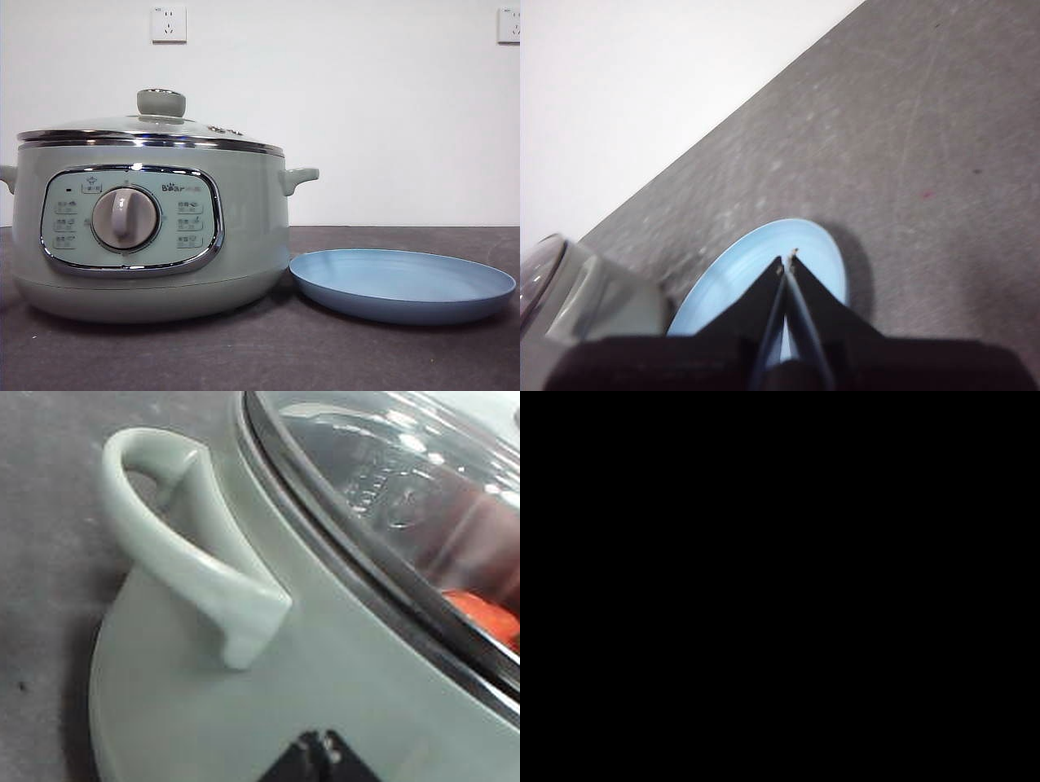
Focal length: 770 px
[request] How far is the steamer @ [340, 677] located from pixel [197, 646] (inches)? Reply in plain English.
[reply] The 3D distance between the steamer @ [340, 677] and pixel [197, 646] comes to 1.9 inches.
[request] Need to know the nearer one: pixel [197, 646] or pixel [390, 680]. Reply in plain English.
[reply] Weighing pixel [197, 646] against pixel [390, 680] for camera distance, the nearer is pixel [390, 680].
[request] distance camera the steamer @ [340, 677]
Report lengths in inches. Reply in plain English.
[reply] From the look of it, the steamer @ [340, 677] is 7.1 inches from the camera.
